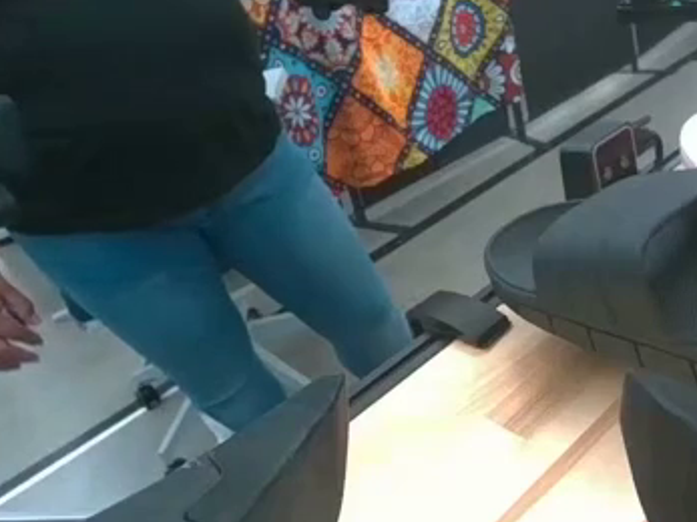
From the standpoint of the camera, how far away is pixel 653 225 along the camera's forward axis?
232 millimetres

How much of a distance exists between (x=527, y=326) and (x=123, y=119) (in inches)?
20.84

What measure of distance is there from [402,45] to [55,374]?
1.64m

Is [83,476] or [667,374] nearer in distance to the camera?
[667,374]

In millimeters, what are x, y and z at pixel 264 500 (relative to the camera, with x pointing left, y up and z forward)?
(8, -24, 66)

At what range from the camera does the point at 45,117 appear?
0.69m

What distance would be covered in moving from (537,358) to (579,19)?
3.01 metres

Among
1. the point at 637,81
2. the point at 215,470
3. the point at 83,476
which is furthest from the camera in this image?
the point at 637,81

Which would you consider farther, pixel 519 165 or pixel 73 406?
pixel 519 165

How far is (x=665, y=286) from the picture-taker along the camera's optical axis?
0.761 feet

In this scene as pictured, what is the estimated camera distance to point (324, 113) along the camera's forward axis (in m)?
2.21

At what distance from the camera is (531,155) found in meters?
2.64

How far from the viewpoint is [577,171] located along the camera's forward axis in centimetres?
39.9

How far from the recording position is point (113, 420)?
1.95 metres

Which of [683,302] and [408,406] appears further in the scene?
[408,406]

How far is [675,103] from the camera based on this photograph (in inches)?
109.68

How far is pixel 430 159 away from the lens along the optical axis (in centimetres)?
254.7

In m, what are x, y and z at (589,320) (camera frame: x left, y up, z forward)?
(-0.101, -0.025, 0.263)

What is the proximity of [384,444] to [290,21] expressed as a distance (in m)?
1.95

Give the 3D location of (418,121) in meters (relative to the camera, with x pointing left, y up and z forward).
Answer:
(-0.271, 0.525, 2.463)

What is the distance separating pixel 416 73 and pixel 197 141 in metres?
1.78

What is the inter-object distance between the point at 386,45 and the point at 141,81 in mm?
1715

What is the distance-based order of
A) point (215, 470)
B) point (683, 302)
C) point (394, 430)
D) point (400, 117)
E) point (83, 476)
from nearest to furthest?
point (215, 470), point (683, 302), point (394, 430), point (83, 476), point (400, 117)
